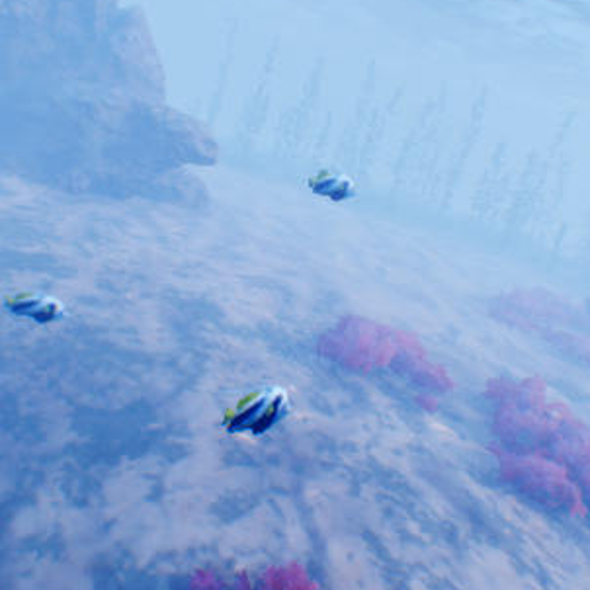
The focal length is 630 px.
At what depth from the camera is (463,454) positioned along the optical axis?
9.99m

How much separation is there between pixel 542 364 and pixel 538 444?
6321mm

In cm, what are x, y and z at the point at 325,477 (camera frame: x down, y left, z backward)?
(221, -39, -828)

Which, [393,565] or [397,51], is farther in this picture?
[397,51]

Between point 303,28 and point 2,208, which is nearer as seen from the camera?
point 2,208

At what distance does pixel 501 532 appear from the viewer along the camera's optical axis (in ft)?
27.2

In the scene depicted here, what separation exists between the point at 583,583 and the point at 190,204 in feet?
53.5

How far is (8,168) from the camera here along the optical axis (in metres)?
17.9

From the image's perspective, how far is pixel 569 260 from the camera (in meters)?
35.9

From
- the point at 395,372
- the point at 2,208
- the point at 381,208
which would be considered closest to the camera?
the point at 395,372

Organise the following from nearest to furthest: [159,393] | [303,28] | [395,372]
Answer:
[159,393] < [395,372] < [303,28]

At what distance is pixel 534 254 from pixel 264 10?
135 ft

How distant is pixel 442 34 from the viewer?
4534cm

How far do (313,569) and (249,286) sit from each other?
8471mm

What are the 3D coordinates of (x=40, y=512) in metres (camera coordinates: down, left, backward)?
(2.19, 2.64, -6.90)

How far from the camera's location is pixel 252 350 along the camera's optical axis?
1124 cm

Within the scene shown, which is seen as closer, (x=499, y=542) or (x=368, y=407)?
(x=499, y=542)

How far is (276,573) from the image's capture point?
6.13m

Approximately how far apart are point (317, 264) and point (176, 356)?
8999 millimetres

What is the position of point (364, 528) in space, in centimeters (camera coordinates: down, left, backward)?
(257, -79, -757)

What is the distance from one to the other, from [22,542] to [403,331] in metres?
8.46

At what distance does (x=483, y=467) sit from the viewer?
9.77 metres

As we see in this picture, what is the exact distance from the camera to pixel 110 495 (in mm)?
7270
